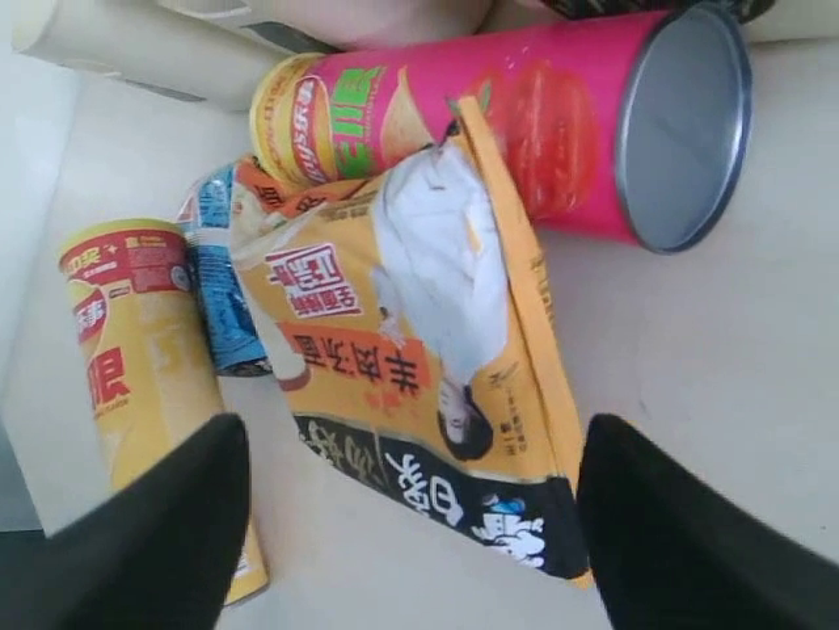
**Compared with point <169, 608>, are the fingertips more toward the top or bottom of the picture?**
top

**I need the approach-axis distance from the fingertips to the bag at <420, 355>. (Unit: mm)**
approx. 75 mm

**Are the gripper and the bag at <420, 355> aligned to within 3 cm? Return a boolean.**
true

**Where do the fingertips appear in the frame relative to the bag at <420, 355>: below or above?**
below

